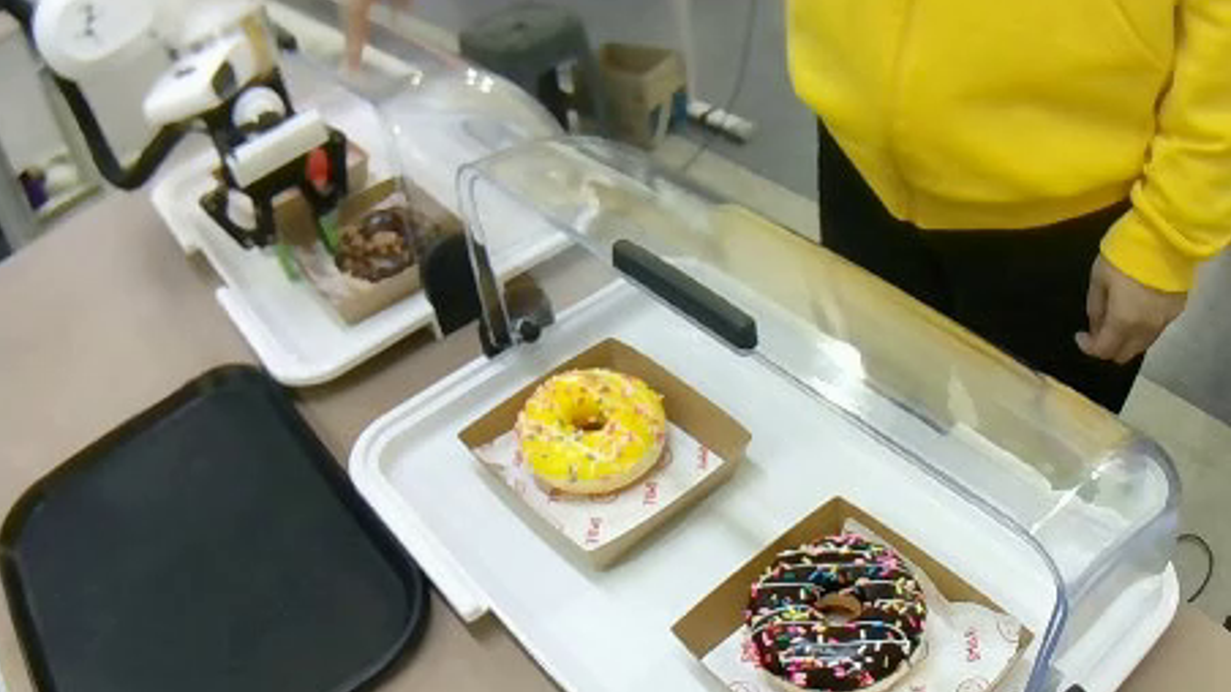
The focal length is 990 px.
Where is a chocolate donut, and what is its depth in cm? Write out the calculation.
Pixel: (840, 608)
Endpoints: (744, 615), (924, 615)
Span in pixels = 924 − 744 = 180 px
Real span ≈ 9.2 cm
Distance = focal length × real span ÷ span in pixels = 990 × 9.2 ÷ 180 = 50.6 cm
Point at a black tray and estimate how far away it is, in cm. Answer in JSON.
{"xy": [202, 581], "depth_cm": 57.2}
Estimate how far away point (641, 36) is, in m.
3.03
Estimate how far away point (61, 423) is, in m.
0.69
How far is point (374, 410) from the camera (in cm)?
67.6
